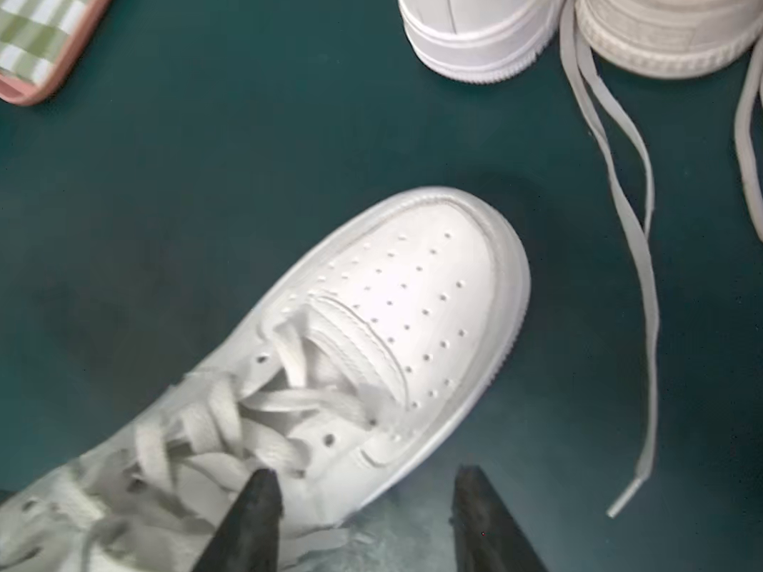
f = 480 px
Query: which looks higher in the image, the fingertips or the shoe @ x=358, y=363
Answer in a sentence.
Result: In the image, the shoe @ x=358, y=363 appears higher than the fingertips.
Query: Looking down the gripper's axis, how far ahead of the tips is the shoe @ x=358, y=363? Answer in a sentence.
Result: The along-axis distance from the fingertips to the shoe @ x=358, y=363 works out to 6.7 cm.
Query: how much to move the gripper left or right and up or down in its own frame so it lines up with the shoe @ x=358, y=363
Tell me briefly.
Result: Go 0.3 cm right and 2.5 cm down.
